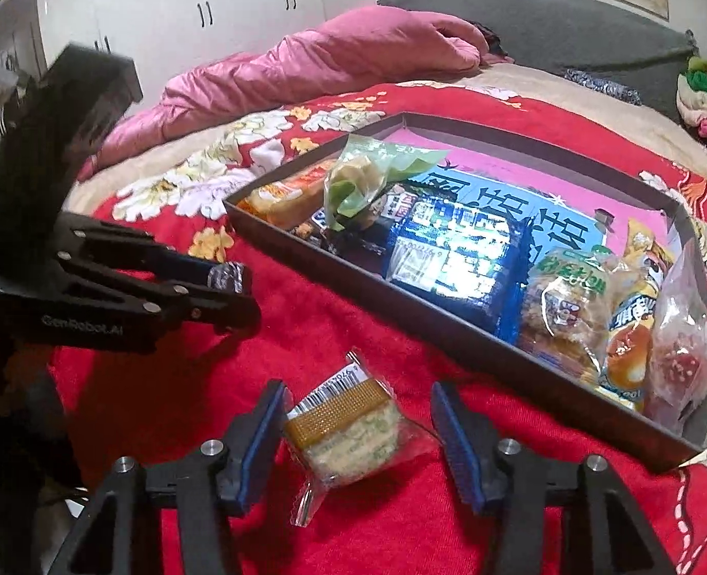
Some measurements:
Range to the tray at (468, 337) (cm)? If something is missing from the image, reply 'skip'. Answer: 10.5 cm, roughly.
the depth at point (357, 464) (cm)? Answer: I'd estimate 8.5 cm.
At which pixel can you see a pink quilt, and how far away, in cm? If something is missing from the image, reply 'skip'. Answer: (325, 57), 60.5 cm
